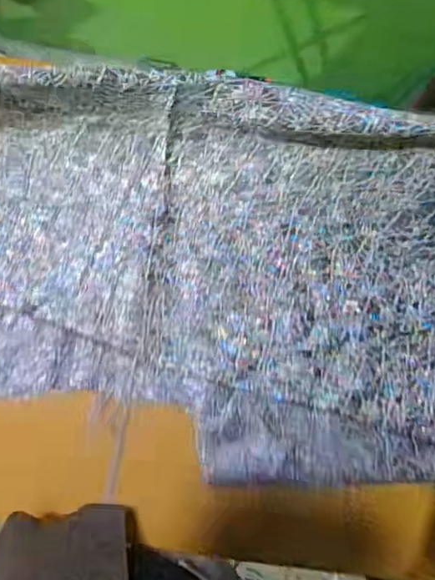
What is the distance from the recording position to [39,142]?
1.781ft

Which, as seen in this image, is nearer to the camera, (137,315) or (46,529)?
(46,529)

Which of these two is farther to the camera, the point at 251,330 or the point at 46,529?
the point at 251,330

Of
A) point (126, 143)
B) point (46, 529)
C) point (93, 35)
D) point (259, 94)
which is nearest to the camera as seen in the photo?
point (46, 529)

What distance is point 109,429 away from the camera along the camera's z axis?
0.56 metres

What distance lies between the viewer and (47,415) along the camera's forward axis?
1.819 ft

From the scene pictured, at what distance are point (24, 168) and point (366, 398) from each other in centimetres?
43.6

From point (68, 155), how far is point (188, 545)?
0.41 metres

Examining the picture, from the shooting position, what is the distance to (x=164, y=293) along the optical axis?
576 mm

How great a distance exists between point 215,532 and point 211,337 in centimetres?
18.1

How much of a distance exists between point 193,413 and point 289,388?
103 millimetres

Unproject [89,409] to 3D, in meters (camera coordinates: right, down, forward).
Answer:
(-0.134, 0.117, 0.557)

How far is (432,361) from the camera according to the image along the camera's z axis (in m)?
0.62

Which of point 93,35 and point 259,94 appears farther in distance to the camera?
point 93,35

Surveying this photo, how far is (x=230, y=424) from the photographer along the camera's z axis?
57.5 cm

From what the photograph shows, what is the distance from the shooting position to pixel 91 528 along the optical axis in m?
0.41

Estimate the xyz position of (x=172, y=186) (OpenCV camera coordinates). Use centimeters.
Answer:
(-5.3, -11.8, 58.3)

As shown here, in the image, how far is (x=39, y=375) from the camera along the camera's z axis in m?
0.55

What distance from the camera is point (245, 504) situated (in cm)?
57.0

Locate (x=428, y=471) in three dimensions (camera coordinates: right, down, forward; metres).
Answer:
(0.201, 0.171, 0.603)

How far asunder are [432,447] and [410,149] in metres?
0.30

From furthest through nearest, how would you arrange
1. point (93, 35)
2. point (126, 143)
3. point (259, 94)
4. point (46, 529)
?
point (93, 35), point (126, 143), point (259, 94), point (46, 529)

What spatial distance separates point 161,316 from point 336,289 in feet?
0.64
